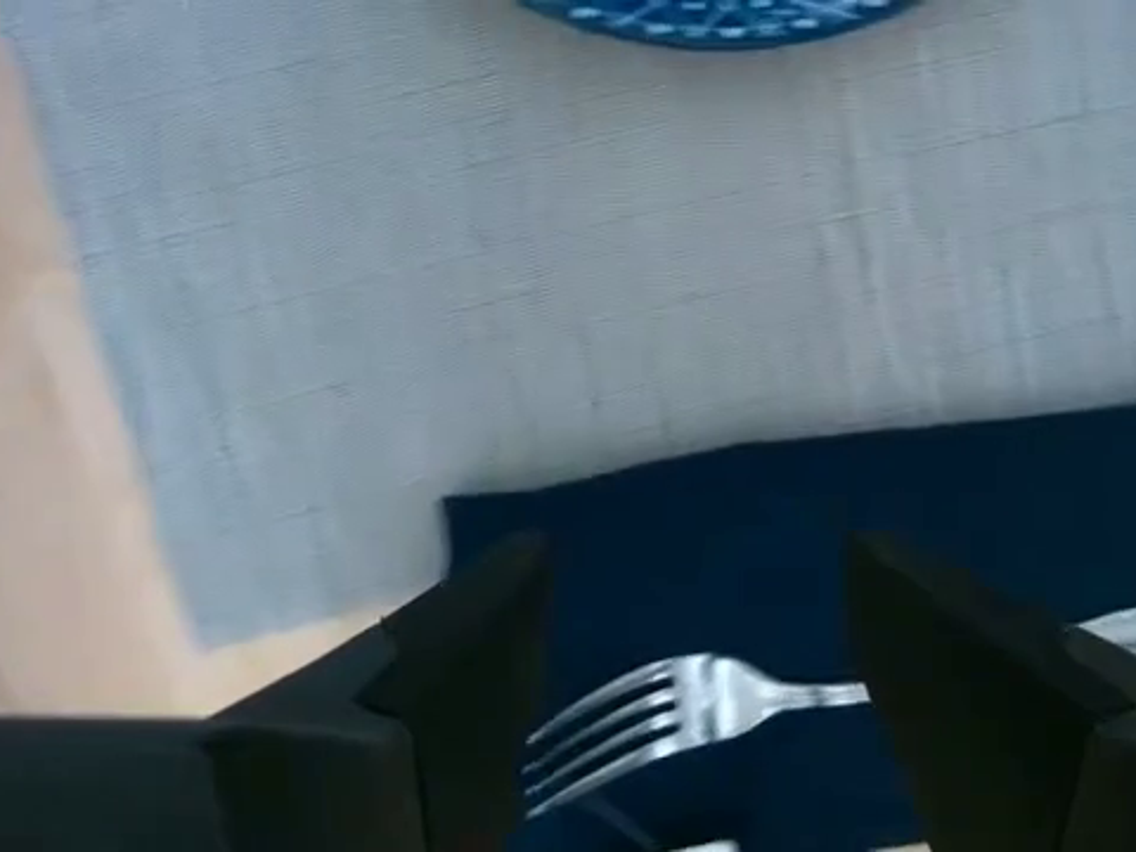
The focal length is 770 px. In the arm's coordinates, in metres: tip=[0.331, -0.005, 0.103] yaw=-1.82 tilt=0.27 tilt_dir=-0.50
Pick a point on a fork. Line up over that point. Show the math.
Fork: at (678, 701)
Going straight down, the gripper lands at: (653, 477)
Gap right in the picture ~ 0.007 m
Gap up in the picture ~ -0.063 m
Picture right, in the arm's axes = (cos(yaw), sin(yaw)) = (cos(-1.82), sin(-1.82)) = (-0.247, -0.969)
Picture up, in the arm's axes = (-sin(yaw), cos(yaw)) = (0.969, -0.247)
Move = gap right * picture right + gap up * picture up = 0.007 * (-0.247, -0.969) + (-0.063) * (0.969, -0.247) = (-0.063, 0.009) m
Target = tip + move = (0.331, -0.005) + (-0.063, 0.009) = (0.268, 0.004) m
Distance to move = sqrt((-0.063)**2 + 0.009**2) = 0.064 m
Already lined up (within 0.02 m)? 0.064 >= 0.02, so no
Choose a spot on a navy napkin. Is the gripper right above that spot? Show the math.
Navy napkin: at (1007, 512)
Going straight down, the gripper lands at: (653, 477)
Gap right in the picture ~ 0.100 m
Gap up in the picture ~ -0.012 m
Picture right, in the arm's axes = (cos(yaw), sin(yaw)) = (cos(-1.82), sin(-1.82)) = (-0.247, -0.969)
Picture up, in the arm's axes = (-sin(yaw), cos(yaw)) = (0.969, -0.247)
Move = gap right * picture right + gap up * picture up = 0.100 * (-0.247, -0.969) + (-0.012) * (0.969, -0.247) = (-0.036, -0.094) m
Target = tip + move = (0.331, -0.005) + (-0.036, -0.094) = (0.295, -0.099) m
Distance to move = sqrt((-0.036)**2 + (-0.094)**2) = 0.101 m
Lined up (within 0.02 m)? 0.101 >= 0.02, so no
